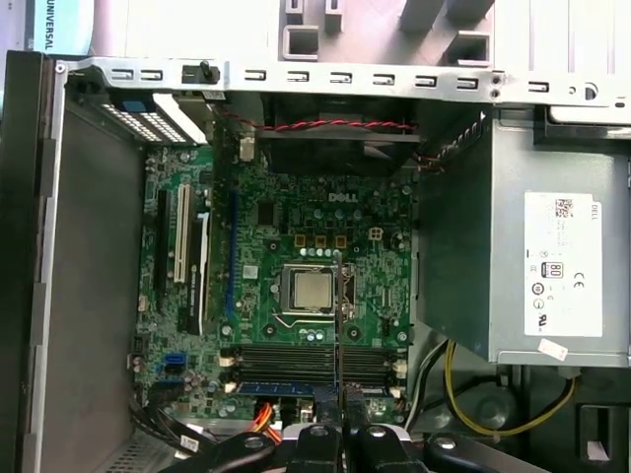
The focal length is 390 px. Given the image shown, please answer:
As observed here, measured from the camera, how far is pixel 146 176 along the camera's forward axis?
0.355 metres

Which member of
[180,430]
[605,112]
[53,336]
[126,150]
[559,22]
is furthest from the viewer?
[559,22]

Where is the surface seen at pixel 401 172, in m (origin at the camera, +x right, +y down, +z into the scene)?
(0.080, -0.061, 0.353)

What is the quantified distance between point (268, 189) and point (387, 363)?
18.6 cm

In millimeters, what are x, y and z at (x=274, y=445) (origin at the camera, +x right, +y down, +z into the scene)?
(-10, 54, 103)

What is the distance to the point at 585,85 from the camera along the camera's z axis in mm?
202

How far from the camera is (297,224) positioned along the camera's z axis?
35.3cm

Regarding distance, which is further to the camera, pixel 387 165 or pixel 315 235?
pixel 315 235

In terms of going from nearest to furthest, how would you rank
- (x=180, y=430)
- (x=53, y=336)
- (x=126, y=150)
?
(x=53, y=336)
(x=180, y=430)
(x=126, y=150)

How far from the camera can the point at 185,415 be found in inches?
13.50

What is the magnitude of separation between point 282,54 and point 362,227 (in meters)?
0.174

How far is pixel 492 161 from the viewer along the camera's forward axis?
0.705 feet

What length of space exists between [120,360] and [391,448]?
292mm

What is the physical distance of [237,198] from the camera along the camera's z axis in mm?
353

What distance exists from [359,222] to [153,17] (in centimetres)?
28.7

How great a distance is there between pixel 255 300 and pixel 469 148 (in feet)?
0.701

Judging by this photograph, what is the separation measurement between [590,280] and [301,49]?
29.1 cm

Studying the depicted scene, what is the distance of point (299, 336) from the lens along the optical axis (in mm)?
348

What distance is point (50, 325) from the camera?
23.9 cm

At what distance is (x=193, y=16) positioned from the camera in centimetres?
38.2

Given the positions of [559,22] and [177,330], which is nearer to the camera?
[177,330]

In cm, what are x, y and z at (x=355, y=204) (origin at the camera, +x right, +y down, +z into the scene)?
(3.8, -3.3, 35.5)

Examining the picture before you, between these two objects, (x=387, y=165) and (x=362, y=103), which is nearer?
(x=362, y=103)
